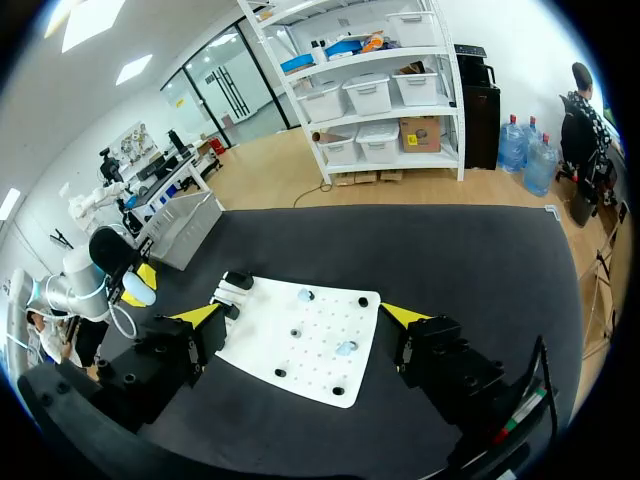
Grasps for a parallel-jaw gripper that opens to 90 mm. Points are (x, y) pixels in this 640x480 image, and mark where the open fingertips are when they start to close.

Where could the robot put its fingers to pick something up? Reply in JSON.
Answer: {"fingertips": [[242, 302], [243, 267]]}

